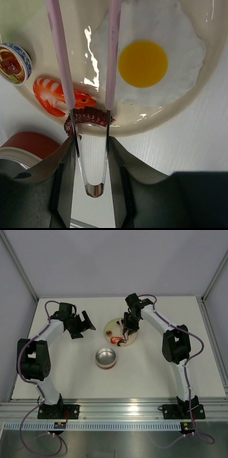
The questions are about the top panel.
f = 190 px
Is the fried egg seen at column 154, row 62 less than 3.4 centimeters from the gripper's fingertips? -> No
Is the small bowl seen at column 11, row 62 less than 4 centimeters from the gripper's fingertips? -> No
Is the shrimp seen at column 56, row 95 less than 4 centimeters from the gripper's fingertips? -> No
